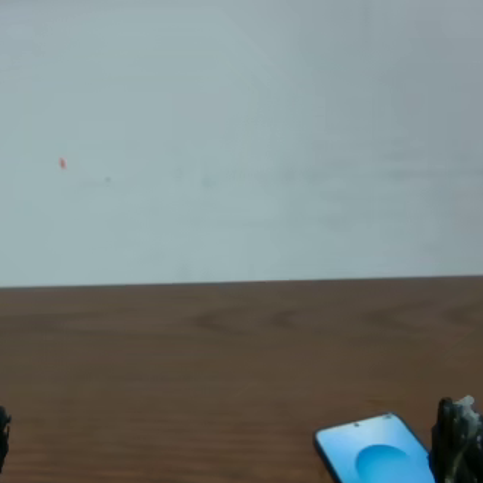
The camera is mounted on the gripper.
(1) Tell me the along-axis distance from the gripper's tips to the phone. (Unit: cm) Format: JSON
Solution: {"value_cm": 18.5}
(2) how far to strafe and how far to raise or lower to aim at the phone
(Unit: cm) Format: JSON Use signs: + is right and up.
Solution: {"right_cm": 11.2, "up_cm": -21.0}
